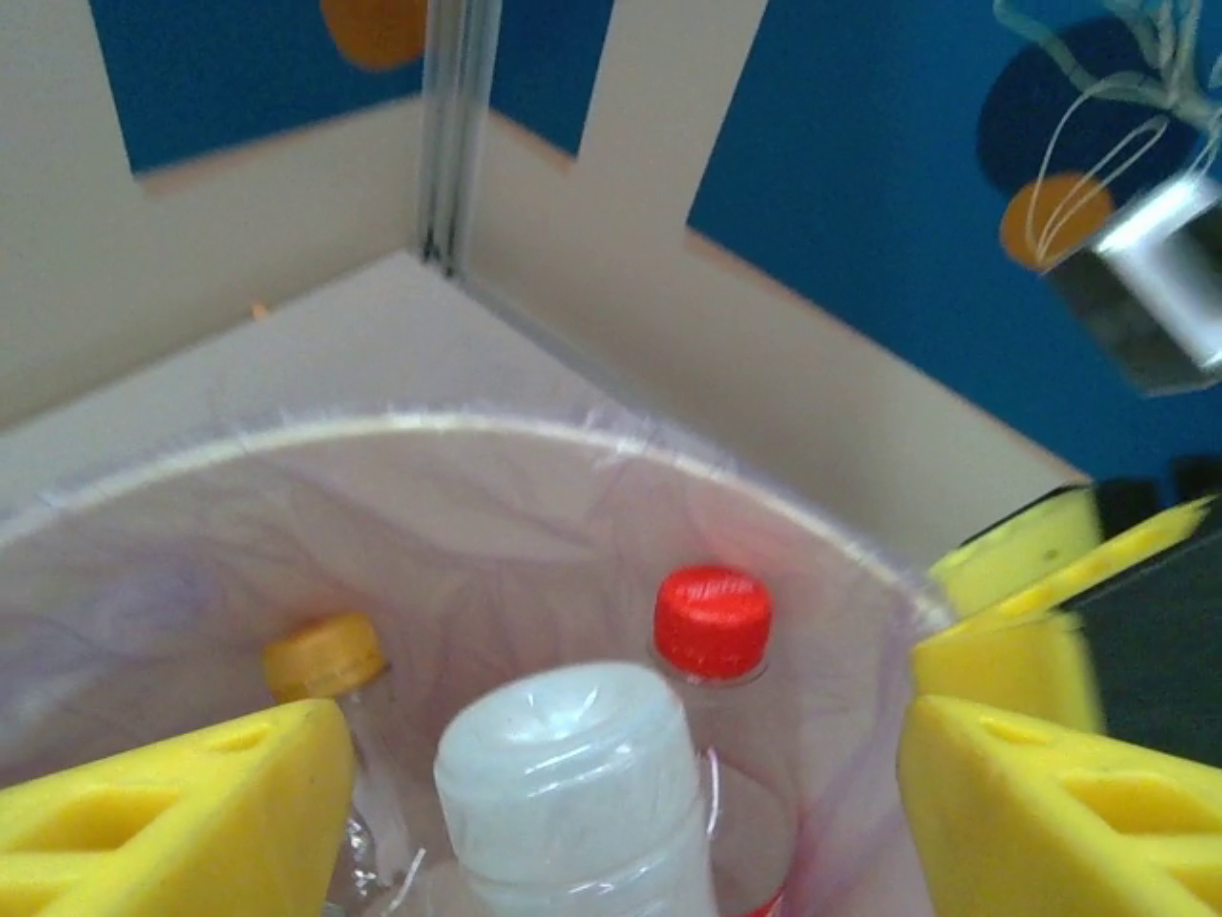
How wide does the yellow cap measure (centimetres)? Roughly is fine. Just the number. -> 2
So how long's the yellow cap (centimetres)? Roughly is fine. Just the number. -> 3
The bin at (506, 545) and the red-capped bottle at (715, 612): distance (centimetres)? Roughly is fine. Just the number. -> 6
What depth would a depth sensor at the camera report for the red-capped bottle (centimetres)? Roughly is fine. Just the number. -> 19
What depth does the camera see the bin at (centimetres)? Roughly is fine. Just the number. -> 20
